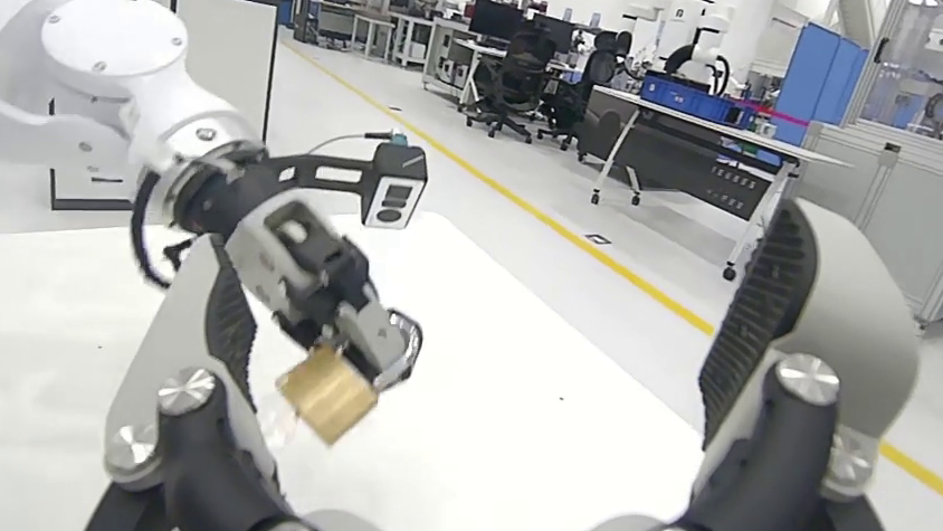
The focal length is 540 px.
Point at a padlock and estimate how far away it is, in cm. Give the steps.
Location: (324, 398)
Endpoints: (299, 364), (358, 423)
Span in pixels = √((358 - 299)² + (423 - 364)²) = 83 px
True span ≈ 4.5 cm
Distance = focal length × true span / span in pixels = 540 × 4.5 / 83 = 29.3 cm
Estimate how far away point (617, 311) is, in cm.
219.1
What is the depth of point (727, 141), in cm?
295.3
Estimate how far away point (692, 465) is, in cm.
43.4
